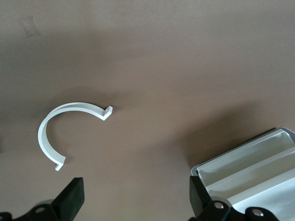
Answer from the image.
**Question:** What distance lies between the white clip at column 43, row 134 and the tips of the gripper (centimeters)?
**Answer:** roughly 29.4 centimetres

